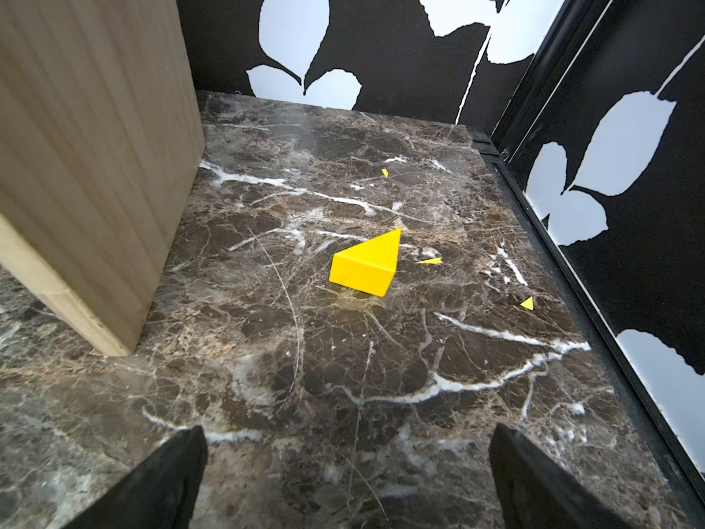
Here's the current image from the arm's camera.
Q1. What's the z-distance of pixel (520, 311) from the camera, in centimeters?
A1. ~22.9cm.

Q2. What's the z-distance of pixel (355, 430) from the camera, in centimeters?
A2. ~15.8cm.

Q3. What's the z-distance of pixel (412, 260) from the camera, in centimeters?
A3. ~24.1cm.

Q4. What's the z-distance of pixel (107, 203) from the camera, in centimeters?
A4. ~13.5cm.

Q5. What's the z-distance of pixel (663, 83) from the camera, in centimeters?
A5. ~27.5cm.

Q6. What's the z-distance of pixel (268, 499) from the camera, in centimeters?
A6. ~13.3cm.

